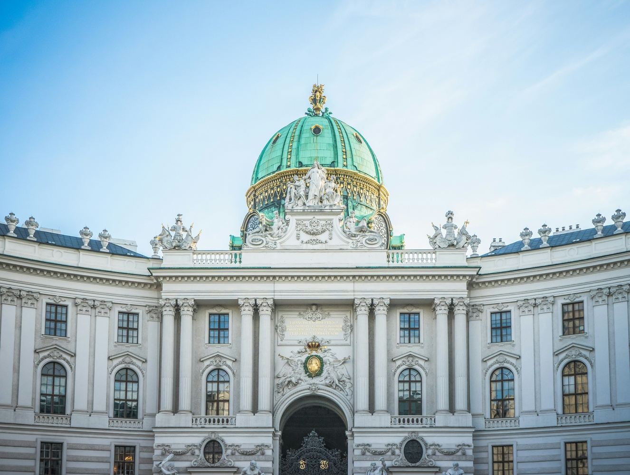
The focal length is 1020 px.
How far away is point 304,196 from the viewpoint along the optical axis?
59219mm

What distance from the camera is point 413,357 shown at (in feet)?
189

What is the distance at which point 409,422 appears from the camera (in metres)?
55.8

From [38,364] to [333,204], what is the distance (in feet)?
61.3

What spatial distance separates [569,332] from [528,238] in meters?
6.02

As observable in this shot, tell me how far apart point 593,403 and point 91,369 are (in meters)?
27.3

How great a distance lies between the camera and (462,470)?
2110 inches

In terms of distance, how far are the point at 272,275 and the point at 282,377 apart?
5834 mm

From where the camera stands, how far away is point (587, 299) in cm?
5528

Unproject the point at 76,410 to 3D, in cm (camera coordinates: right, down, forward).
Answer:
(-1306, 947, 5572)

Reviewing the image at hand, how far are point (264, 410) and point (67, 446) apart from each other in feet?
35.3

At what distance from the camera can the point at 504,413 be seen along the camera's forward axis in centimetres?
5650

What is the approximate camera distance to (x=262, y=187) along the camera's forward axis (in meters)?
71.7

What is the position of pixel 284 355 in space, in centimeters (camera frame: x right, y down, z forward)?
(-175, 673, 5803)

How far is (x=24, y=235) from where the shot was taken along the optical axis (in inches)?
2288

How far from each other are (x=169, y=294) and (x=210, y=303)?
7.86ft

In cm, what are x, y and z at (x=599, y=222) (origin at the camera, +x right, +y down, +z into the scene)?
(1559, -82, 5575)

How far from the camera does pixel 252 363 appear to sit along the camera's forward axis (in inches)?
2243
